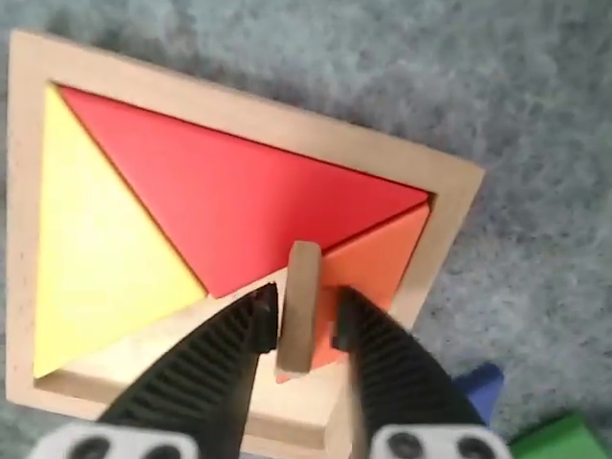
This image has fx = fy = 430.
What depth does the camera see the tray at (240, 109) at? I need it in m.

0.110 metres

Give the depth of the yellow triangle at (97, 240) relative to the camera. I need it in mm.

124 millimetres

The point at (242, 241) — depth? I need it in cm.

12.2 centimetres

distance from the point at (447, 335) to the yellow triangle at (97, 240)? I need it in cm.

11.5 centimetres

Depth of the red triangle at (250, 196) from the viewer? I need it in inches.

4.6 inches

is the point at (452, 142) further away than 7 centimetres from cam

yes

